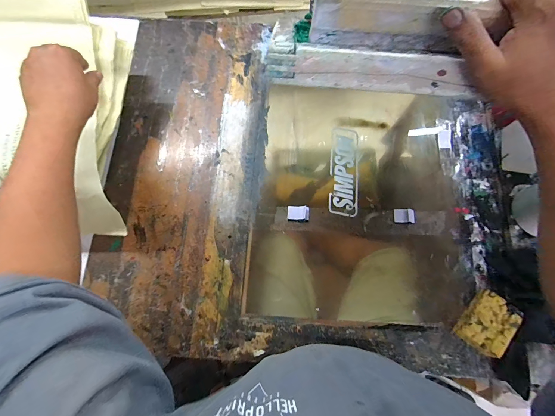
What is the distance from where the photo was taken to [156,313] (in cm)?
50.4

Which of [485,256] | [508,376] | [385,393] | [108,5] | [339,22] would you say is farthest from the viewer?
[108,5]

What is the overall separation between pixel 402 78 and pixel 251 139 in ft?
1.22

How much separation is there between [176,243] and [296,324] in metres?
0.28

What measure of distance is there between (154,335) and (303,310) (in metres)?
0.31

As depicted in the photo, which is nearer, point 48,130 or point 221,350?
point 48,130

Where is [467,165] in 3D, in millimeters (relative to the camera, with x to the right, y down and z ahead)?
(399, -90, 577)

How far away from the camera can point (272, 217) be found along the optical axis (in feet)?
1.86

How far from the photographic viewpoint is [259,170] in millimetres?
584

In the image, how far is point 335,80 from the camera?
278mm

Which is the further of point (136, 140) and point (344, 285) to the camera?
point (344, 285)

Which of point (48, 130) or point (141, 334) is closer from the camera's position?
point (48, 130)

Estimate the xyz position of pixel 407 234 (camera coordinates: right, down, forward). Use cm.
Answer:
(25.7, 5.2, 54.1)

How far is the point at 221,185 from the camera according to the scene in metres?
0.57

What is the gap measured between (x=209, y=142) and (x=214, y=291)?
0.31 m

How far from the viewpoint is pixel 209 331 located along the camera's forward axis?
1.634ft

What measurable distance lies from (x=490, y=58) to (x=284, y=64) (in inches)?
7.28

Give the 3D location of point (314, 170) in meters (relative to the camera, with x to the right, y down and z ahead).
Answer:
(0.159, -0.162, 1.170)

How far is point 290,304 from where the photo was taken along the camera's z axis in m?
0.62

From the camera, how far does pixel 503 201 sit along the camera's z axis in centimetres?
54.6

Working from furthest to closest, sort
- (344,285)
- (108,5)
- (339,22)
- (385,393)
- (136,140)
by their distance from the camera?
(108,5)
(344,285)
(136,140)
(385,393)
(339,22)

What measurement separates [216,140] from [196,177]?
96mm

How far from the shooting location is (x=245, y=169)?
1.908ft
